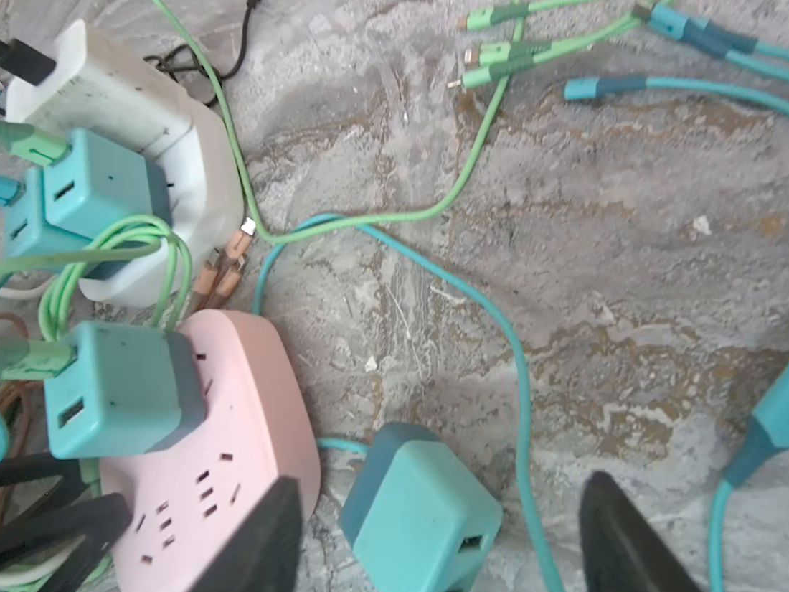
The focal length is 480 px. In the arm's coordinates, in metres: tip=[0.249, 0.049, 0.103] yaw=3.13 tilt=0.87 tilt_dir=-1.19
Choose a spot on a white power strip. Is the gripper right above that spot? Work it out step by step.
White power strip: at (128, 118)
Going straight down, the gripper lands at: (537, 448)
Offset right in the picture ≈ -0.174 m
Offset up in the picture ≈ 0.139 m
Picture right, in the arm's axes = (cos(yaw), sin(yaw)) = (cos(3.13), sin(3.13)) = (-1.000, 0.012)
Picture up, in the arm's axes = (-sin(yaw), cos(yaw)) = (-0.012, -1.000)
Move = offset right × picture right + offset up × picture up = -0.174 × (-1.000, 0.012) + 0.139 × (-0.012, -1.000) = (0.172, -0.141) m
Goal = tip + move = (0.249, 0.049) + (0.172, -0.141) = (0.421, -0.092) m
Distance to move = √(0.172² + (-0.141)²) = 0.222 m
Lined up (within 0.02 m)? 0.222 ≥ 0.02, so no
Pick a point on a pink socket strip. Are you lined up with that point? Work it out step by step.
Pink socket strip: at (218, 476)
Going straight down, the gripper lands at: (537, 448)
Offset right in the picture ≈ -0.119 m
Offset up in the picture ≈ -0.009 m
Picture right, in the arm's axes = (cos(yaw), sin(yaw)) = (cos(3.13), sin(3.13)) = (-1.000, 0.012)
Picture up, in the arm's axes = (-sin(yaw), cos(yaw)) = (-0.012, -1.000)
Move = offset right × picture right + offset up × picture up = -0.119 × (-1.000, 0.012) + (-0.009) × (-0.012, -1.000) = (0.119, 0.008) m
Goal = tip + move = (0.249, 0.049) + (0.119, 0.008) = (0.368, 0.057) m
Distance to move = √(0.119² + 0.008²) = 0.119 m
Lined up (within 0.02 m)? 0.119 ≥ 0.02, so no
